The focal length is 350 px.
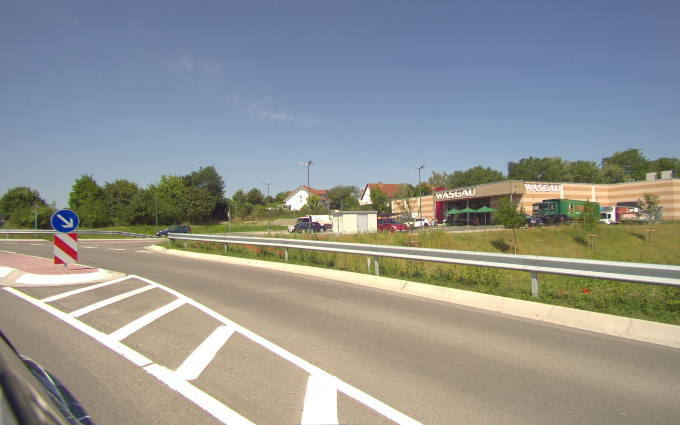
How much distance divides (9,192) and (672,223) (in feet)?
359

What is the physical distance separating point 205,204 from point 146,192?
11.5 metres

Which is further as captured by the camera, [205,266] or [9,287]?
[205,266]

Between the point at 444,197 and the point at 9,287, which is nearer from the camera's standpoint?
the point at 9,287

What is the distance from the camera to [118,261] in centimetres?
1338

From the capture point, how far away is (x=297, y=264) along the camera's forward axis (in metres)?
11.7

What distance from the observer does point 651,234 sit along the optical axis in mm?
39678

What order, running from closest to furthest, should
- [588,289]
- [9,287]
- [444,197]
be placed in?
[9,287], [588,289], [444,197]

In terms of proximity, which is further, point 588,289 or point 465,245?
point 465,245

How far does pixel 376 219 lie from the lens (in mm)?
30585

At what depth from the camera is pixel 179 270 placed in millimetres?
10795

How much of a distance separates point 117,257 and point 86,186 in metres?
75.2

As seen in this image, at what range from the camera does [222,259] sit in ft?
44.8

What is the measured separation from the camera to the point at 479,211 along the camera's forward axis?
182 ft

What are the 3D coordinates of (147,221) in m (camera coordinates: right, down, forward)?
(-37.06, 1.93, 69.87)

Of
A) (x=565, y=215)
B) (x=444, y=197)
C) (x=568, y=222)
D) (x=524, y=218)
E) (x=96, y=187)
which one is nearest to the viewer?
(x=524, y=218)

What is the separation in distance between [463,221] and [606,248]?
102 feet

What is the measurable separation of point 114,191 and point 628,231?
88972mm

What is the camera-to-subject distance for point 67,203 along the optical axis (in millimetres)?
75592

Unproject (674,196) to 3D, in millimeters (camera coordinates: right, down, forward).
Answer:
(51359, -2237, 53473)

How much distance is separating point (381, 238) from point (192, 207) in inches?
2240

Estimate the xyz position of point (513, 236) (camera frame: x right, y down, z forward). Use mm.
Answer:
(16672, 2261, 32948)

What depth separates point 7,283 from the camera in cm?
805
